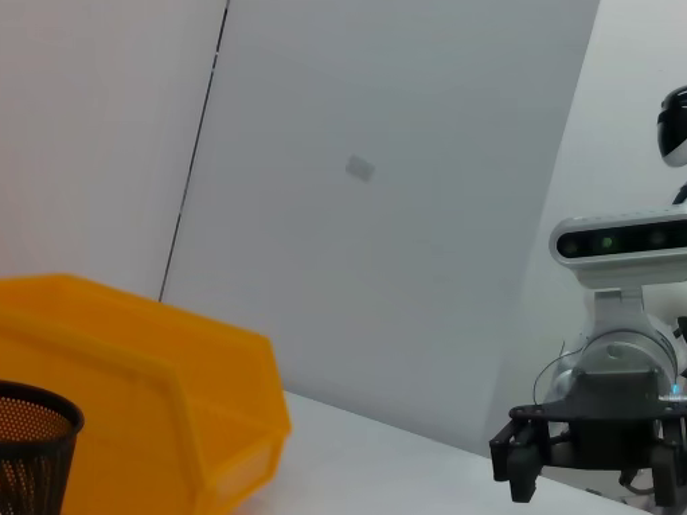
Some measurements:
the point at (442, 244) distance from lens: 894 millimetres
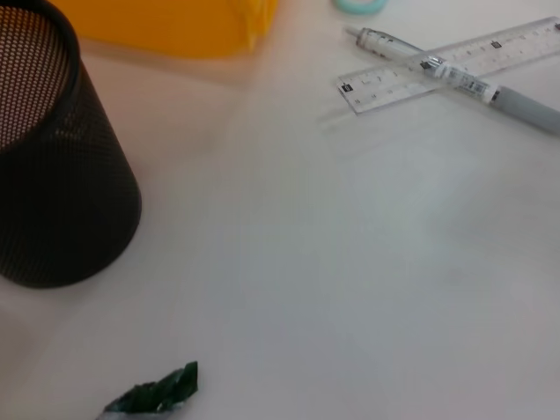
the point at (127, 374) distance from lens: 235 millimetres
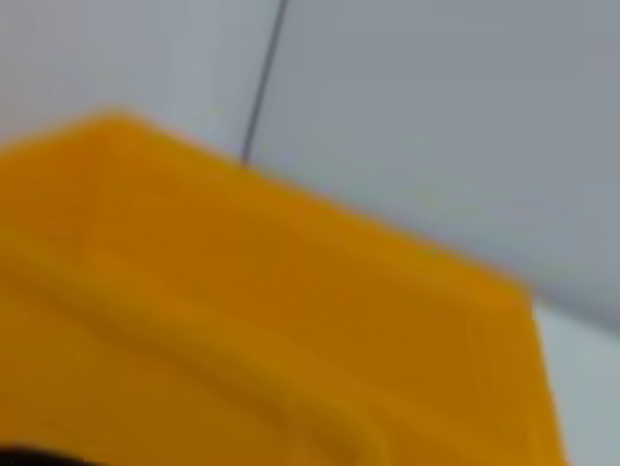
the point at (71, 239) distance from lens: 537 millimetres
